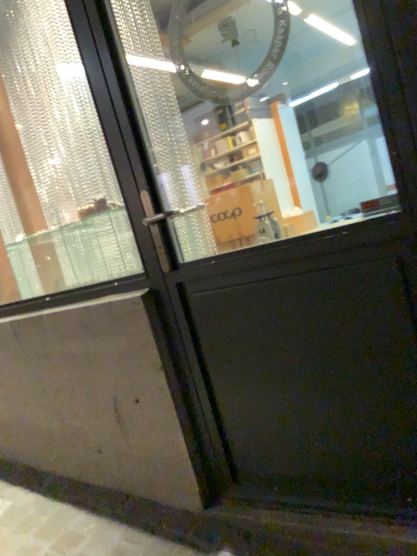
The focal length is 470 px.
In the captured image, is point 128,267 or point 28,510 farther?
point 128,267

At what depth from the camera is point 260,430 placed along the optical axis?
1555 mm

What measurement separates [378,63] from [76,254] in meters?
1.76

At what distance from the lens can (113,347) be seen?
1.73 metres

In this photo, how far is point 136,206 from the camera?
156 cm

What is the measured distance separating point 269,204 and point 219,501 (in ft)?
8.56

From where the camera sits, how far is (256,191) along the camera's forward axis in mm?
3746

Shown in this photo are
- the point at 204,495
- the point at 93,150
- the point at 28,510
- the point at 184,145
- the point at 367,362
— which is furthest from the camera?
the point at 93,150

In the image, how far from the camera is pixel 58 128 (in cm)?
244

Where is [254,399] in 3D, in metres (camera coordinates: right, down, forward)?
(0.15, 0.42, 1.54)

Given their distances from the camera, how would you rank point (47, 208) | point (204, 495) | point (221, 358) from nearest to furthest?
point (221, 358), point (204, 495), point (47, 208)

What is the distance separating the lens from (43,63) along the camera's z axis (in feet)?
7.90

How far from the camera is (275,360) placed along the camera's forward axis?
146 centimetres

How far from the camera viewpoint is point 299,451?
150cm

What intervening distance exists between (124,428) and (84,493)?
37cm

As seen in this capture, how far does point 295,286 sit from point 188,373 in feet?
1.74

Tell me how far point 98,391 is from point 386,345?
112cm

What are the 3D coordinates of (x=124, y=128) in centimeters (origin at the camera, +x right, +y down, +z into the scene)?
(-28, -48, 155)

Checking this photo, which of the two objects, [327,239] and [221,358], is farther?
[221,358]

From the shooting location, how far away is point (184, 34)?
4.81 ft

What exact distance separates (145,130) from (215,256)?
1.81 feet

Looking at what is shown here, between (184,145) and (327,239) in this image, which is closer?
(327,239)

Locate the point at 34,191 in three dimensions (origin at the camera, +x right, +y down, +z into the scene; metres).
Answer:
(-0.94, -0.44, 2.53)
